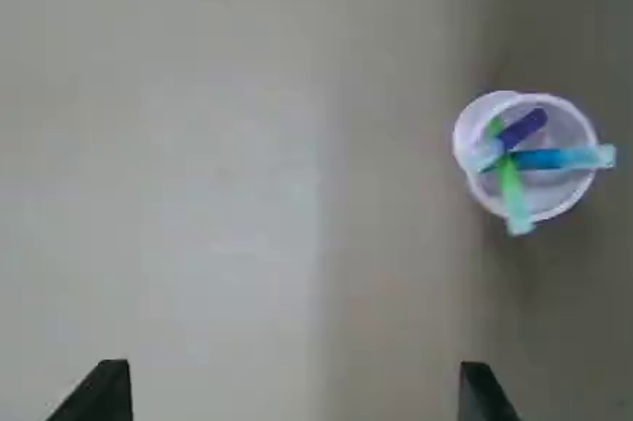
Q1. The pink cup at (576, 124) - up or down from the gripper's centerline in the wrist image?
A1. Up.

Q2. Should the end effector go left or right so it's aligned with the pink cup at (576, 124)?
A2. Right.

Q3. After going 40cm forward, am I still short of the pink cup at (576, 124)?
A3. No.

